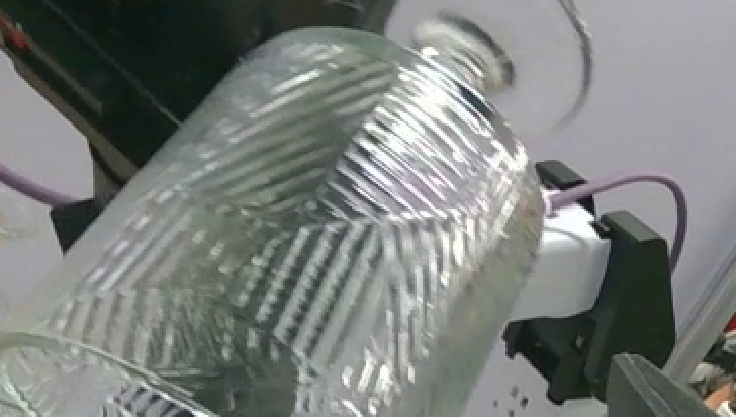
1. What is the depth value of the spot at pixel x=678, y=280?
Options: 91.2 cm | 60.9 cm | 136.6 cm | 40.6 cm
91.2 cm
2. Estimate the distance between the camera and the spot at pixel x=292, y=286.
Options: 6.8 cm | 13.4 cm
13.4 cm
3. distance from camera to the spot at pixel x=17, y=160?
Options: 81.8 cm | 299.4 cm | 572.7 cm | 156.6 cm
81.8 cm
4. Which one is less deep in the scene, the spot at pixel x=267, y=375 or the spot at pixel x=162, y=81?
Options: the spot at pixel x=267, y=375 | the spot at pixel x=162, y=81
the spot at pixel x=267, y=375
